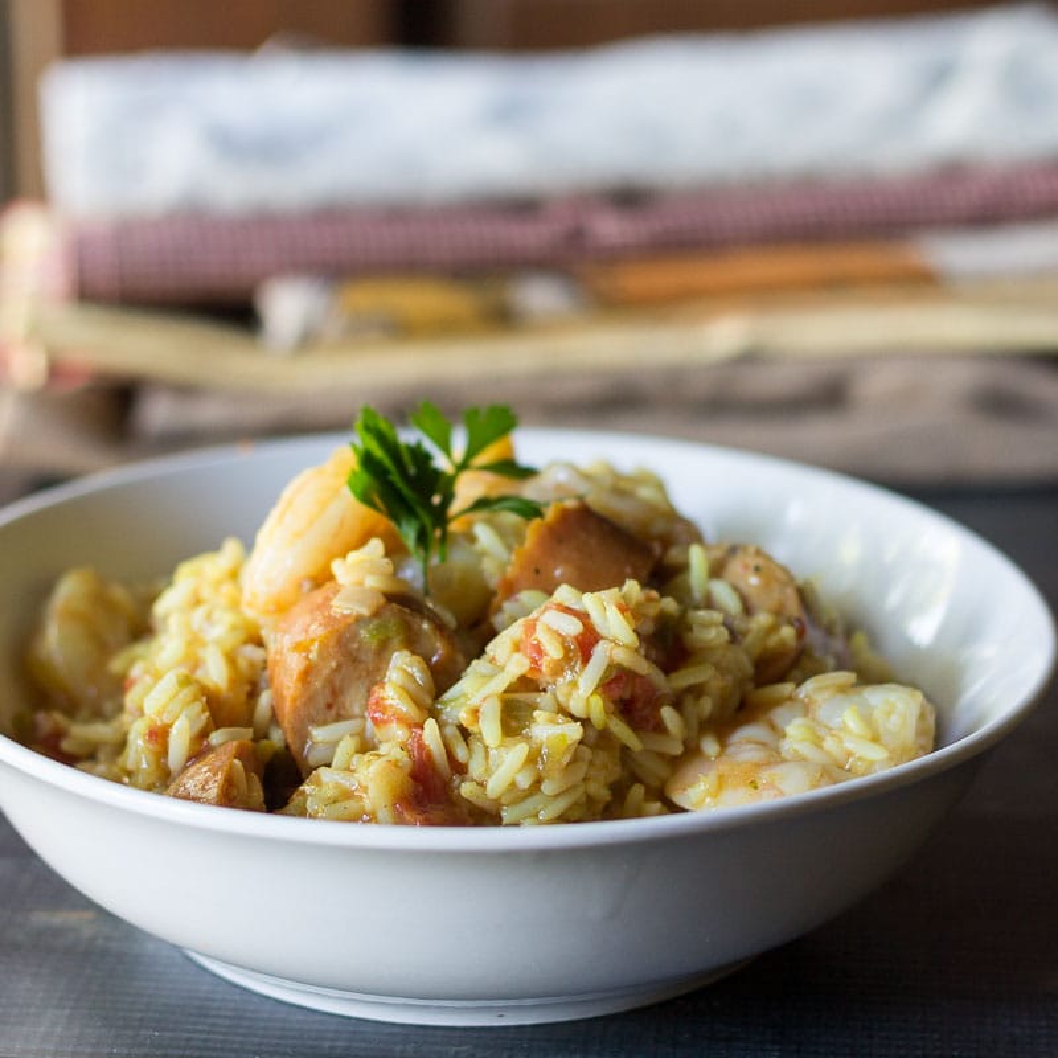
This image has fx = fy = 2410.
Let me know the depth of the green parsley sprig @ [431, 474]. 42.5 cm.
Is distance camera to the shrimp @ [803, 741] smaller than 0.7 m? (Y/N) Y
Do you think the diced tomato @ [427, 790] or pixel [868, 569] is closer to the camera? The diced tomato @ [427, 790], I think.
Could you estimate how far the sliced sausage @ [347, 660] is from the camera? Close to 39.6 cm.
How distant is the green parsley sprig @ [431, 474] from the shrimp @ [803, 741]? My estimate is 8.2 cm.
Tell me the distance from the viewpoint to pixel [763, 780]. I'd estimate 38.2 cm.
